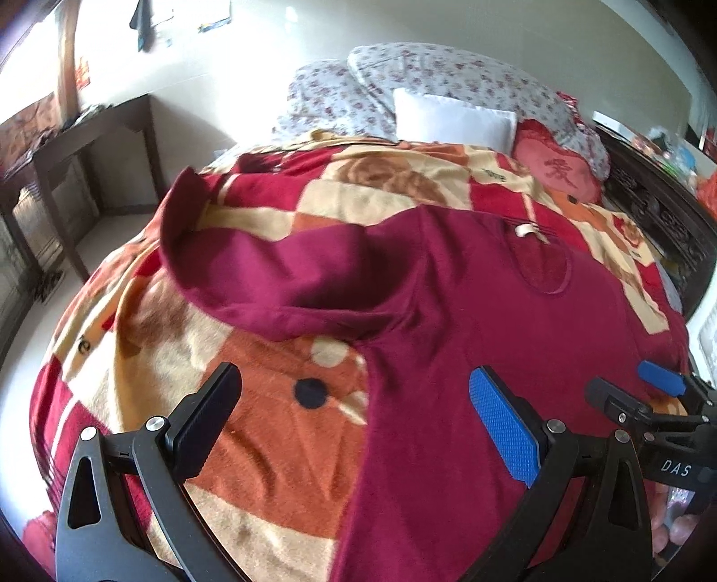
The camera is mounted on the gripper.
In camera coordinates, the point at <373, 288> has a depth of 26 centimeters.
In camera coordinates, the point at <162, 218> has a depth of 25 centimeters.
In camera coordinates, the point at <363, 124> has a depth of 77 centimeters.
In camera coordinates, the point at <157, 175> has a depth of 131 centimeters.
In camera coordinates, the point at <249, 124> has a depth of 113 centimeters.
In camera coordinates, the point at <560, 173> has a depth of 66 centimeters.
